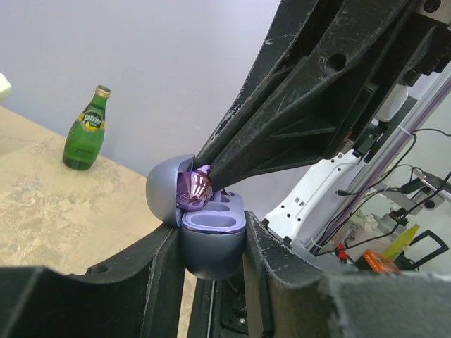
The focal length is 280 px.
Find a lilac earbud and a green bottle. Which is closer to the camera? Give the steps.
Lilac earbud: at (194, 190), depth ≈ 11.9 cm
Green bottle: at (85, 136), depth ≈ 56.1 cm
Depths: 11.9 < 56.1
Closer to the camera: lilac earbud
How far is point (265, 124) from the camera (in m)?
0.125
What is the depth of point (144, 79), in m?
0.672
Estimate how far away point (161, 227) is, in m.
0.112
